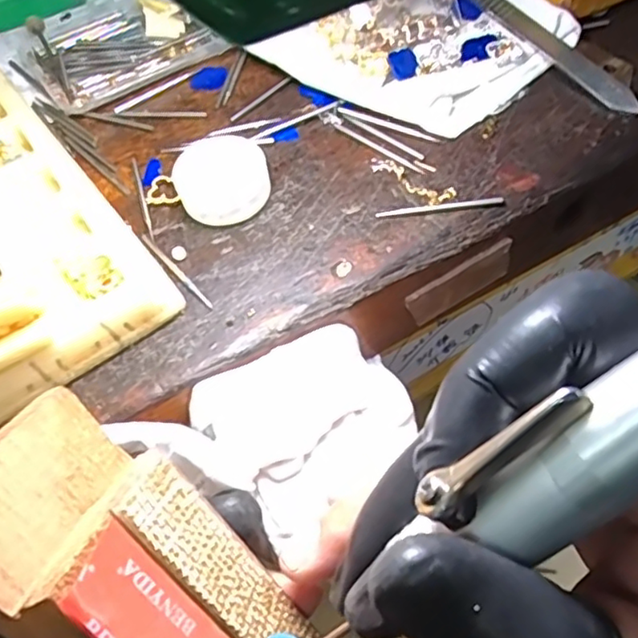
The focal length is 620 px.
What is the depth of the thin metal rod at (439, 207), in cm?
21.6
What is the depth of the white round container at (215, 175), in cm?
22.0
